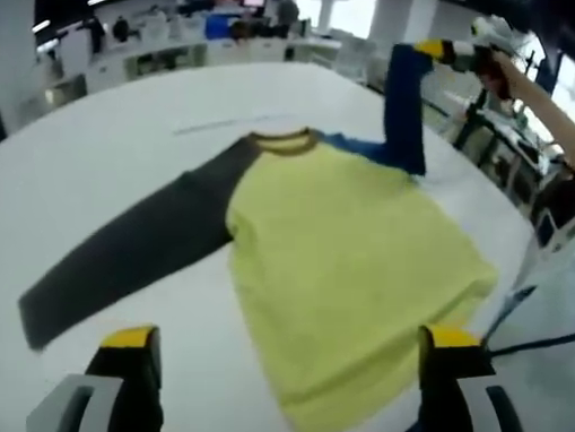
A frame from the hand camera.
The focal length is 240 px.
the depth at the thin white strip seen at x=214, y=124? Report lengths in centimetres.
Roughly 45.9 cm.
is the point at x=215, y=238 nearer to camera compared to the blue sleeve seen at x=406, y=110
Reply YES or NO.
YES.
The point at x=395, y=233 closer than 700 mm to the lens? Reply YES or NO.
YES.
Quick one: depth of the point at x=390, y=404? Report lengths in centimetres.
Roughly 15.9 cm.
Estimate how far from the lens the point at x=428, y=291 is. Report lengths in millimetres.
Roughly 247 mm.
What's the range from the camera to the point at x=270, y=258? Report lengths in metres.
Roughly 0.253 m.
